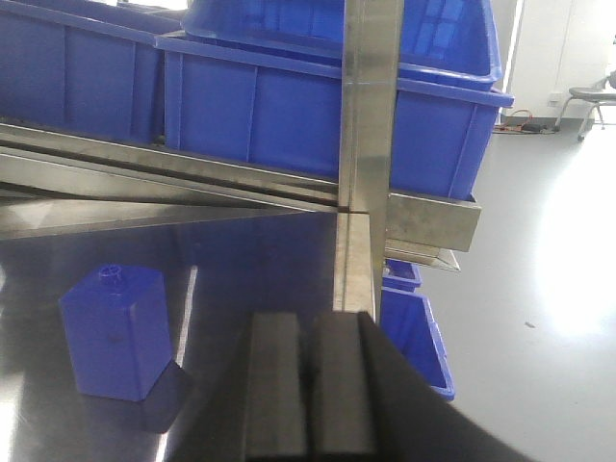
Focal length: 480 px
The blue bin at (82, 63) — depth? 69.5 centimeters
